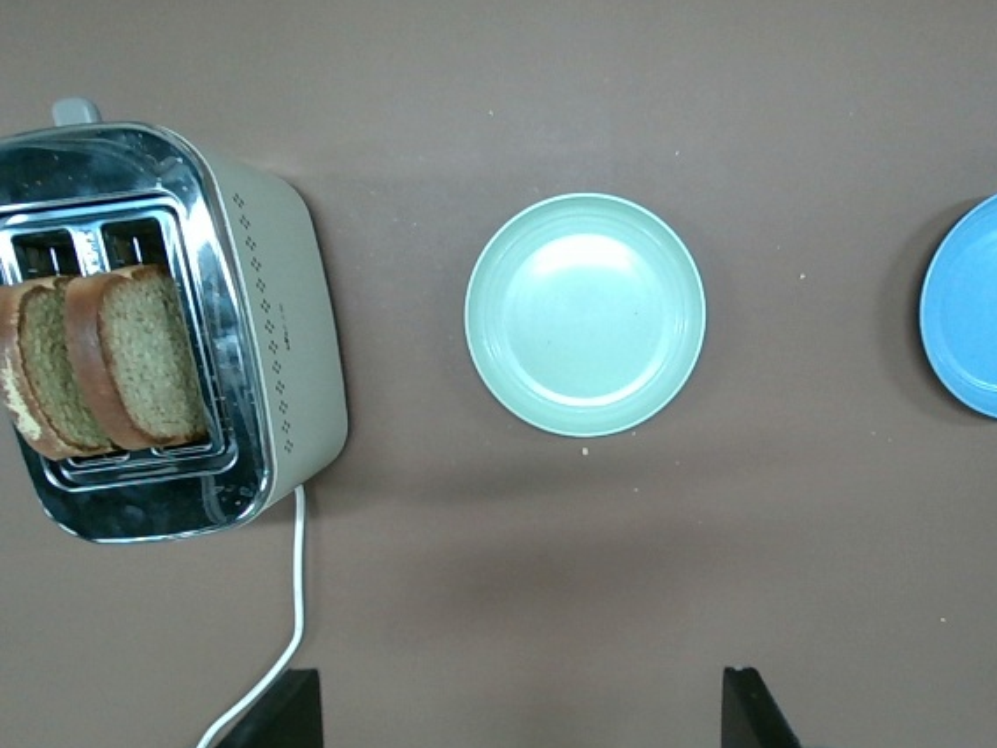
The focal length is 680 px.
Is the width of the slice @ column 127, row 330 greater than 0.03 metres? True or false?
True.
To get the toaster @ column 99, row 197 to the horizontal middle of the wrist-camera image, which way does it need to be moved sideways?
right
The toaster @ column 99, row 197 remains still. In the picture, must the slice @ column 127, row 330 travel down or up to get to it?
up
